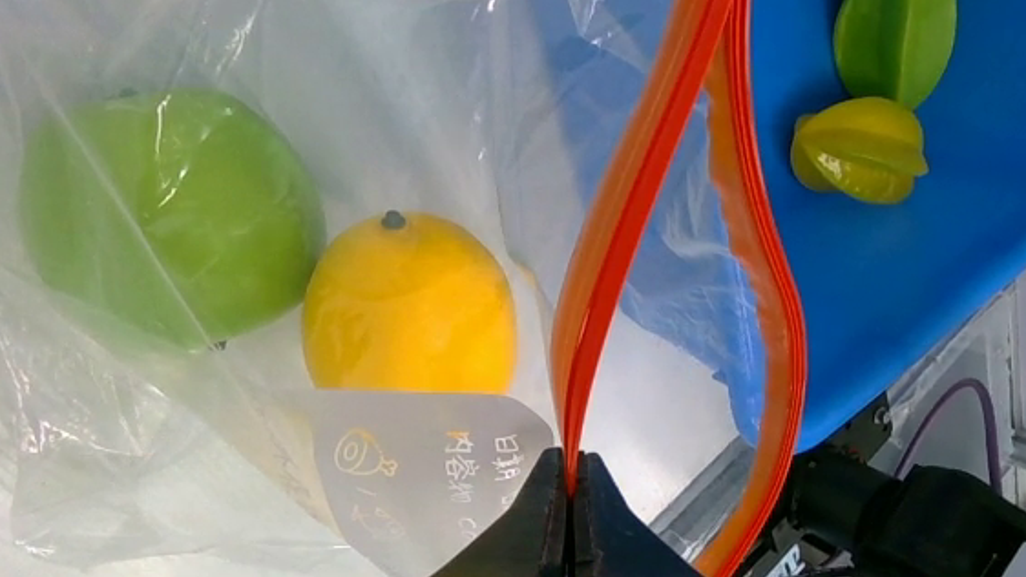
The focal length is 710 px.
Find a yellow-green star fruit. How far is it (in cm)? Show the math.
Location: (862, 148)
Opposite edges: (858, 99), (858, 199)
Size in the image = 199 - 99 = 100 px
True size ~ 5.6 cm
Depth = focal length * true size / size in the image = 710 * 5.6 / 100 = 39.8 cm
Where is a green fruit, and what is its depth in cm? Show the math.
Location: (168, 214)
Opposite edges: (152, 94), (193, 350)
Size in the image = sqrt((193 - 152)**2 + (350 - 94)**2) = 259 px
True size ~ 8.4 cm
Depth = focal length * true size / size in the image = 710 * 8.4 / 259 = 23.0 cm
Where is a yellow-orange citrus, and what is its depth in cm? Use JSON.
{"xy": [409, 302], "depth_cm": 22.6}
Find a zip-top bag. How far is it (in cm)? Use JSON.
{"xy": [418, 39], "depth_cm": 28.5}
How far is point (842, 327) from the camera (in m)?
0.354
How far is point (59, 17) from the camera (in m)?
0.220
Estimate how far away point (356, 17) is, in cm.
26.9
